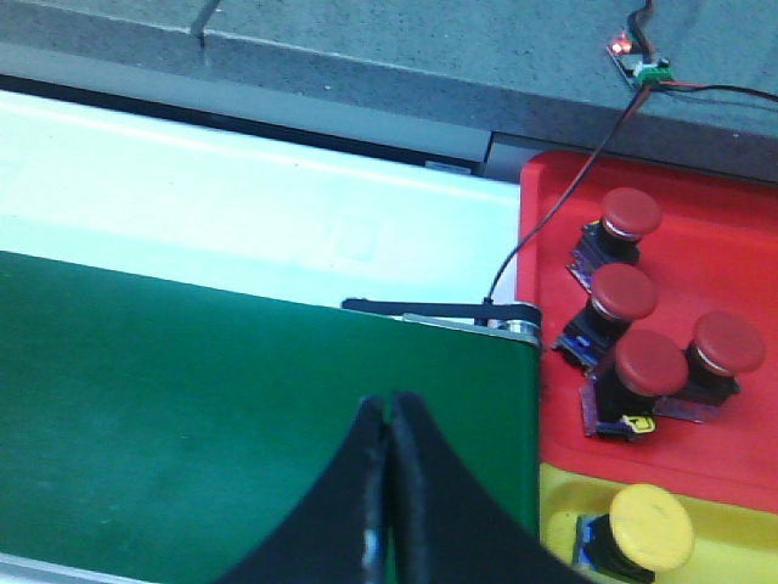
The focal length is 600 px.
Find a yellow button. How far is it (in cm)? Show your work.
Pixel: (652, 528)
Edge pixels: (616, 539), (687, 515)
Apparent size = √((687 - 616)² + (539 - 515)²) = 75 px
Real size ≈ 3.6 cm
Depth = focal length × real size / apparent size = 600 × 3.6 / 75 = 28.8 cm
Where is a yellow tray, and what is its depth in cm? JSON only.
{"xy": [736, 550], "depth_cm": 33.8}
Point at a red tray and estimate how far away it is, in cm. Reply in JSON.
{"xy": [711, 254], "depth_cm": 46.6}
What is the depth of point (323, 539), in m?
0.068
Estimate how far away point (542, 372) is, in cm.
39.1
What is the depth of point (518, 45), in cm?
44.6
